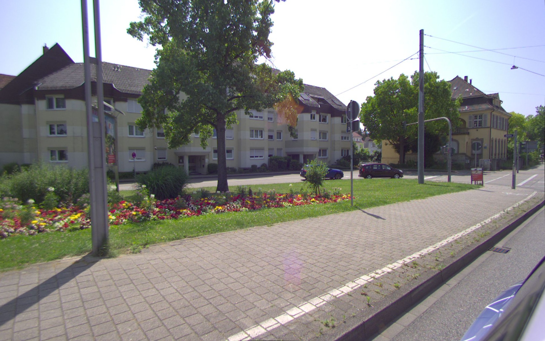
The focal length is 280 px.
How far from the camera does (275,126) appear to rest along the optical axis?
4362 cm

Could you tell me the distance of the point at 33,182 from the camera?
7.37 m

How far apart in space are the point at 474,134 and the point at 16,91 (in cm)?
6493

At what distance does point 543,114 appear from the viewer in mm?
73411

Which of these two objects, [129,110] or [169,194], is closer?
[169,194]

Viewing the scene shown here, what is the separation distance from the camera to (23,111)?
1289 inches

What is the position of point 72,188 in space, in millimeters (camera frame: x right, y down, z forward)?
(-5472, 565, 7855)

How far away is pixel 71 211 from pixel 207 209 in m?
3.01

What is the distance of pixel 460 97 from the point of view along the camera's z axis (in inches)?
1557

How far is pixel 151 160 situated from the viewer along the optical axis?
34.0m

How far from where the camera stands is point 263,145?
40693mm

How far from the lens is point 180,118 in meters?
15.8

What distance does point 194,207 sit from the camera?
289 inches

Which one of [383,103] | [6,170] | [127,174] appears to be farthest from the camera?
[383,103]

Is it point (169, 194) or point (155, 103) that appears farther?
point (155, 103)

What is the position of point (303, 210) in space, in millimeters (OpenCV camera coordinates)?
(931, 1119, 7486)

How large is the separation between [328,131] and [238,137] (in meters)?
16.0

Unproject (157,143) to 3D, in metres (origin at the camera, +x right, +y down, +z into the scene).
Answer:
(-13.92, -2.91, 35.27)

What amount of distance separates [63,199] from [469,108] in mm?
52705

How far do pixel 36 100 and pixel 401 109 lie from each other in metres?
47.0

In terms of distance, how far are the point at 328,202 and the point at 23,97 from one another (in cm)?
3902

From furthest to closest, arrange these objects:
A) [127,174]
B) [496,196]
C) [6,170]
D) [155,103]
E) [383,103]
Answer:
[383,103]
[127,174]
[155,103]
[496,196]
[6,170]

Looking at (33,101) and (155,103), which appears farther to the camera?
(33,101)
